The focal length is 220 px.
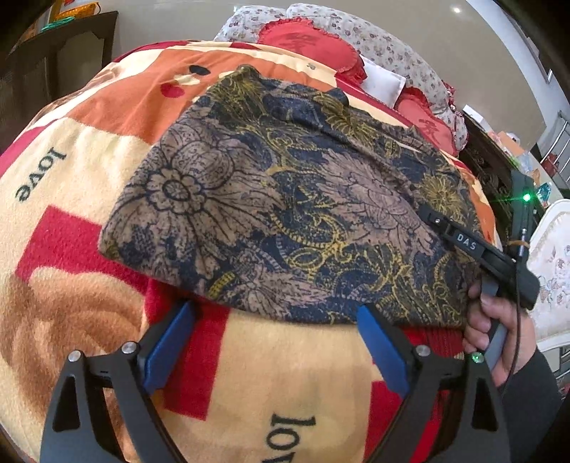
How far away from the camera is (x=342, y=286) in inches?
5.14

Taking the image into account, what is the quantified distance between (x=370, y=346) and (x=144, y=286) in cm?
12.1

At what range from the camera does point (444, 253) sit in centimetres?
16.7

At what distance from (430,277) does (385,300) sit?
0.06 metres

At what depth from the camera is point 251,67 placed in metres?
0.21

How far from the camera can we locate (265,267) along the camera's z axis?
0.408 feet

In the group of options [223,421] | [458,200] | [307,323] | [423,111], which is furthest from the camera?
[423,111]

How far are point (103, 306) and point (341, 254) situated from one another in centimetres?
14.5

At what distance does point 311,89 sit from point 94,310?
29.4 centimetres

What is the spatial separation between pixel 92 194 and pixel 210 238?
0.09 meters

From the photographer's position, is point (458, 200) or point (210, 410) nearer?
point (210, 410)

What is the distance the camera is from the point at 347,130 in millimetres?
235

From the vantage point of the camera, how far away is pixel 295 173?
0.16 m

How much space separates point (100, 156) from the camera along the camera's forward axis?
0.12 m

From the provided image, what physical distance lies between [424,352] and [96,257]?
166mm

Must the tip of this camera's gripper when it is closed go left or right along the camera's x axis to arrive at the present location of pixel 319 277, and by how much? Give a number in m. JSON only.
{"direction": "right", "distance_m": 0.026}

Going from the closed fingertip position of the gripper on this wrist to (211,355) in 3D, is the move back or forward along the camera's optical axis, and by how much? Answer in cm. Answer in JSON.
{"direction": "back", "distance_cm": 3.5}

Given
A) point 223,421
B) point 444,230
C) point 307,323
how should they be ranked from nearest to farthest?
point 223,421, point 307,323, point 444,230

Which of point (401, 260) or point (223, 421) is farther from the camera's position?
point (401, 260)

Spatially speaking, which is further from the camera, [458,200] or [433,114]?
[433,114]

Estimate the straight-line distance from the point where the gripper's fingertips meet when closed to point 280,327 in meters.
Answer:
0.02

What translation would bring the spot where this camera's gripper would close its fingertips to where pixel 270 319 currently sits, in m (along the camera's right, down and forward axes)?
(-0.003, 0.007, -0.015)

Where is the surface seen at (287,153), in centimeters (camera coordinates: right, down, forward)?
(0.9, -7.5, 17.2)

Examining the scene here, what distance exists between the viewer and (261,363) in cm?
10.1

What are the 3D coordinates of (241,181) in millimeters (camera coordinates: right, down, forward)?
(-23, -39, 132)

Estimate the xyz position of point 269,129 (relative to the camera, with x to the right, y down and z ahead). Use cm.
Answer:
(-0.7, -10.7, 18.7)

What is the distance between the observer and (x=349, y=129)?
23.6 centimetres
